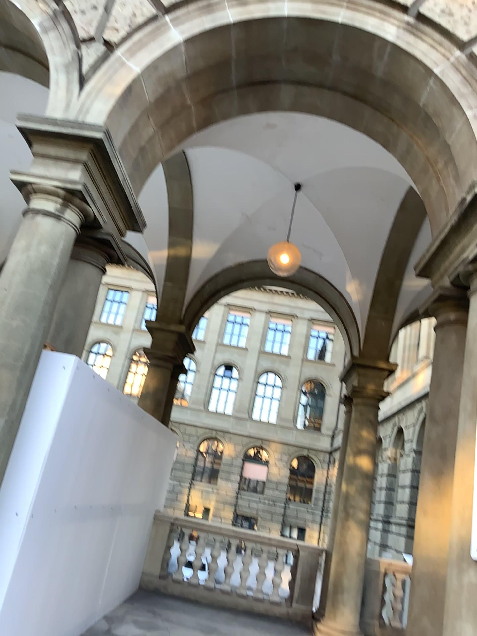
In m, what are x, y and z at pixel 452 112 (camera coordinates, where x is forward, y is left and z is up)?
(3.71, -1.51, 1.40)

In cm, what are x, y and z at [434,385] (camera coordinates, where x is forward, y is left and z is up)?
(389, -145, -54)

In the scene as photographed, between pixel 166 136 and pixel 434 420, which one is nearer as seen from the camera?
pixel 434 420

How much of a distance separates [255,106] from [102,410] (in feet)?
9.72

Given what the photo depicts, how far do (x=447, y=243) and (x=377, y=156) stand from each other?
127cm

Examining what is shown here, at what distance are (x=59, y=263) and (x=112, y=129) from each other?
3.73 ft

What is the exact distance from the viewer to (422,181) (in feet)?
14.3

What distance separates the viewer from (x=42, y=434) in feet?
10.7

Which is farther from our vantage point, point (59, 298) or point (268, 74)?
point (268, 74)

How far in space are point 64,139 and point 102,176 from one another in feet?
1.11

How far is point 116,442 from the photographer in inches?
189

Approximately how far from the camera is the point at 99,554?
4.84m

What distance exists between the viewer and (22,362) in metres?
3.26

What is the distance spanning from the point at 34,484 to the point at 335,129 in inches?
148

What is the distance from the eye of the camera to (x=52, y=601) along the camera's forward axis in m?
3.81

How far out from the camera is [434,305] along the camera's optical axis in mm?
4016

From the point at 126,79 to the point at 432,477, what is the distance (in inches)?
140

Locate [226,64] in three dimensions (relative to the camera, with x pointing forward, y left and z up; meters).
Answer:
(4.21, 0.09, 1.96)

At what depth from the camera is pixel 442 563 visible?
3066 millimetres

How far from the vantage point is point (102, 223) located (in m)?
3.85

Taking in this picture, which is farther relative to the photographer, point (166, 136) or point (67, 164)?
point (166, 136)
